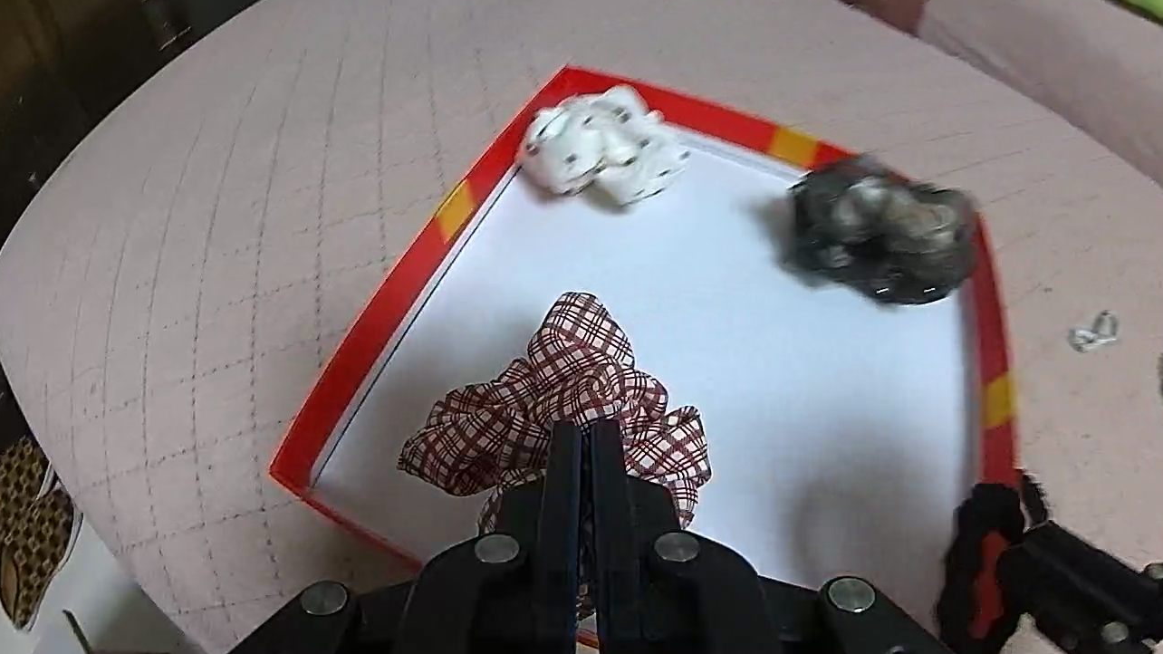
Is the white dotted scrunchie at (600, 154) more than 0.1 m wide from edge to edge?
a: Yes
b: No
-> b
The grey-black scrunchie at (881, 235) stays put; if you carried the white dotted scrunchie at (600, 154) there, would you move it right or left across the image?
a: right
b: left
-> a
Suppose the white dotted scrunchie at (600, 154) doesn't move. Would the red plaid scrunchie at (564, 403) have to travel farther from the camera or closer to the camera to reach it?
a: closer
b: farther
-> b
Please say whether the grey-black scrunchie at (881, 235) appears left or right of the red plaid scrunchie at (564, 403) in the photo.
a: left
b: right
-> b
